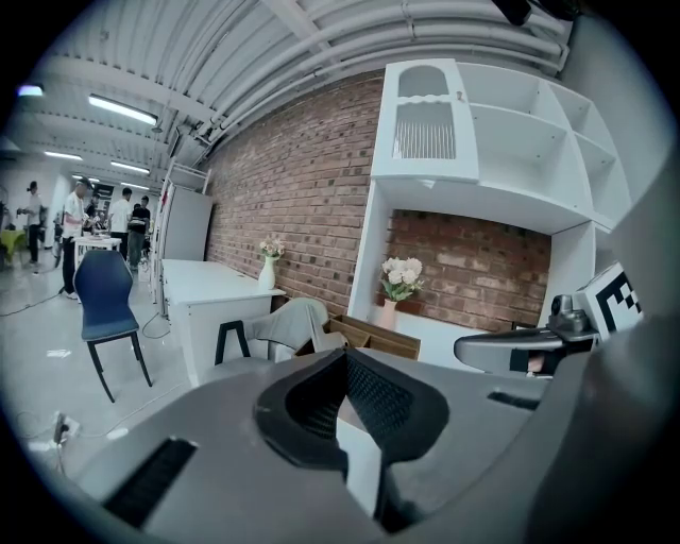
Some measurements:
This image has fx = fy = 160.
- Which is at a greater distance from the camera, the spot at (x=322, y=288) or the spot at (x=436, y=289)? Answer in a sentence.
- The spot at (x=322, y=288) is more distant.
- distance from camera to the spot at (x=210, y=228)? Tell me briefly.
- Depth: 1.720 metres.
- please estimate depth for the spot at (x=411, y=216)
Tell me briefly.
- Maybe 0.675 metres.
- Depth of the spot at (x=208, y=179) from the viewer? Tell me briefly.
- Maybe 1.898 metres.
